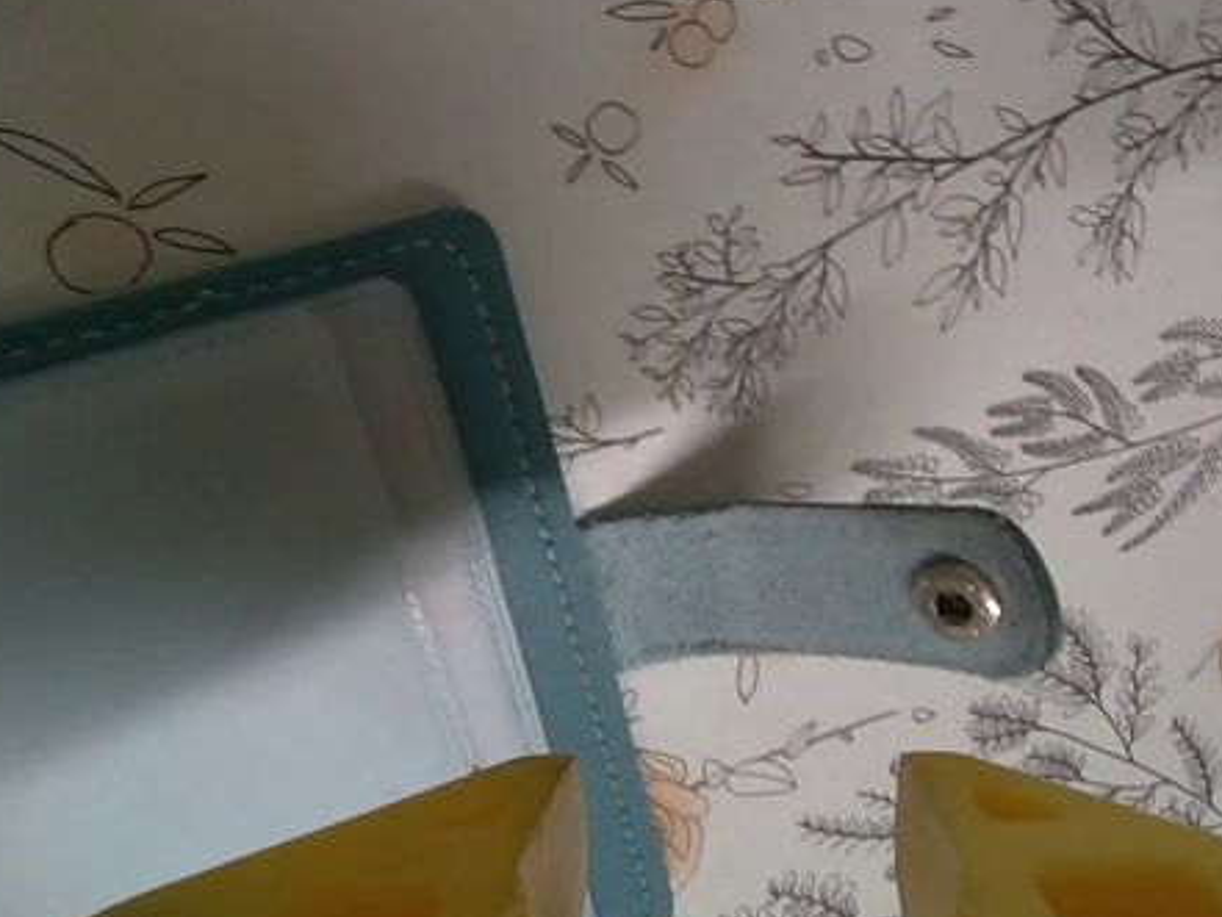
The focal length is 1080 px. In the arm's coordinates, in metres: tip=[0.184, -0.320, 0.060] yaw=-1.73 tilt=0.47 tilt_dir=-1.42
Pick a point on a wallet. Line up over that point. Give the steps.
Wallet: at (500, 433)
Where the gripper would land: (588, 601)
Error right in the image ~ -0.009 m
Error up in the image ~ 0.022 m
Image right, in the arm's axes = (cos(yaw), sin(yaw)) = (cos(-1.73), sin(-1.73)) = (-0.159, -0.987)
Image up, in the arm's axes = (-sin(yaw), cos(yaw)) = (0.987, -0.159)
Move = error right * image right + error up * image up = -0.009 * (-0.159, -0.987) + 0.022 * (0.987, -0.159) = (0.023, 0.005) m
Target = tip + move = (0.184, -0.320) + (0.023, 0.005) = (0.207, -0.315) m
Distance to move = sqrt(0.023**2 + 0.005**2) = 0.024 m
Lined up before moving (within 0.02 m)? 0.024 >= 0.02, so no
